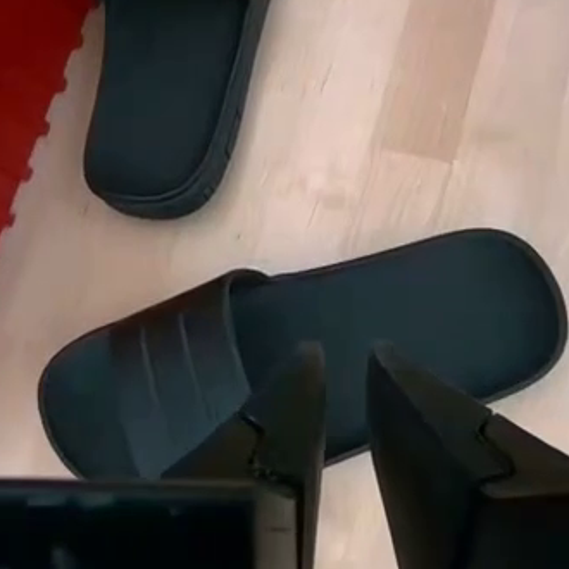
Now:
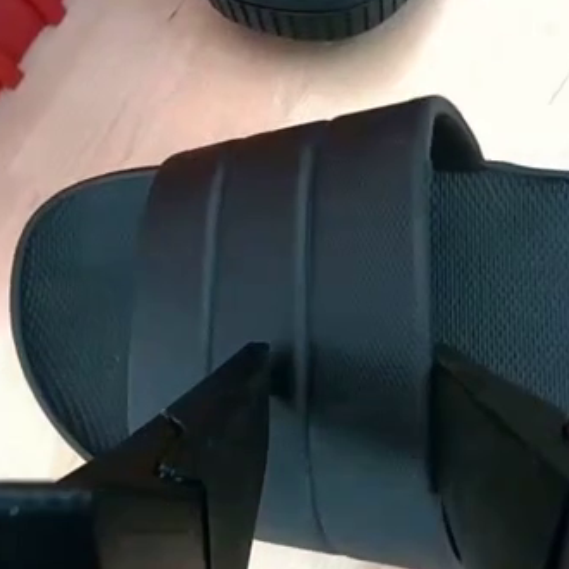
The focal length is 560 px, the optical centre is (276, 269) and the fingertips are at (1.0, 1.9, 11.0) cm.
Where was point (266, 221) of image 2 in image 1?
[171, 353]
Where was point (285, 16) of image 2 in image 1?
[155, 214]
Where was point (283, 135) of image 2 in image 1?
[166, 304]
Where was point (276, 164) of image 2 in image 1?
[167, 322]
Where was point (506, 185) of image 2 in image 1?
[278, 294]
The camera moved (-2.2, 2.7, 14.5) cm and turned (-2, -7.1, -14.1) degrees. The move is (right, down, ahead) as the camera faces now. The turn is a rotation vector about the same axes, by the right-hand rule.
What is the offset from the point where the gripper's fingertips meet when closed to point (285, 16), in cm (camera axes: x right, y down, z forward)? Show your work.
Match in image 1: (155, 214)
Lens distortion: small
With the camera's turn undone = (155, 214) rotated by (2, 7.1, 14.1) degrees = (244, 176)
Disparity in y = 176 - 16 = 160 px
Pixels from centre = 176 - 269 = -93 px
Depth = (focal length · move down - pixels from centre · move ahead) / disparity = (560 · 2.7 - (-93) · 14.5) / 160 = (1512 - (-1348.5)) / 160 = 2860.5 / 160 = 17.9 cm
Right of the camera = (x - centre x) · depth / focal length = (285 - 276) · 17.9 / 560 = 0.3 cm
Down from the camera = (y - centre y) · depth / focal length = (16 - 269) · 17.9 / 560 = -8.1 cm
From the fingertips = (right, down, depth) - fingertips = (0.3, -8.1, 17.9) - (1.0, 1.9, 11.0) = (-0.7, -10.0, 6.9) cm
Between the fingers? no
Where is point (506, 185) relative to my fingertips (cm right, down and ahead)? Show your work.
Match in image 1: (278, 294)
Lens distortion: small
With the camera's turn undone = (278, 294) rotated by (2, 7.1, 14.1) degrees = (343, 283)
Disparity in x = 343 - 506 = -163 px
Pixels from centre = 343 - 276 = 67 px
Depth = (focal length · move right - pixels from centre · move ahead) / disparity = (560 · (-2.2) - 67 · 14.5) / (-163) = (-1232 - 971.5) / (-163) = -2203.5 / (-163) = 13.5 cm
Right of the camera = (x - centre x) · depth / focal length = (506 - 276) · 13.5 / 560 = 5.5 cm
Down from the camera = (y - centre y) · depth / focal length = (185 - 269) · 13.5 / 560 = -2.0 cm
From the fingertips = (right, down, depth) - fingertips = (5.5, -2.0, 13.5) - (1.0, 1.9, 11.0) = (4.5, -3.9, 2.5) cm
Between the fingers? no
